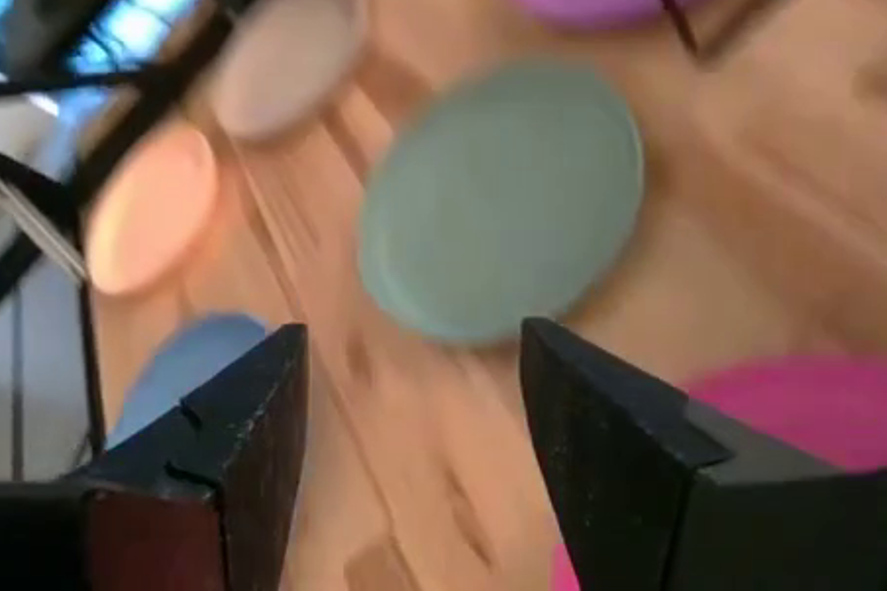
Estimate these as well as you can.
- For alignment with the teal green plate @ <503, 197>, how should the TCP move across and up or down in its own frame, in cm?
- The alignment correction needed for the teal green plate @ <503, 197> in the gripper frame is 8.1 cm right and 5.9 cm down.
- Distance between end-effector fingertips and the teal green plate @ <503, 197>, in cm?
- The distance separating the teal green plate @ <503, 197> from the fingertips is 30.2 cm.
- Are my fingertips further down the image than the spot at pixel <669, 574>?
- No.
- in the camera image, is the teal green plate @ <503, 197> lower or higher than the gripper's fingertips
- The teal green plate @ <503, 197> is higher in the camera image.
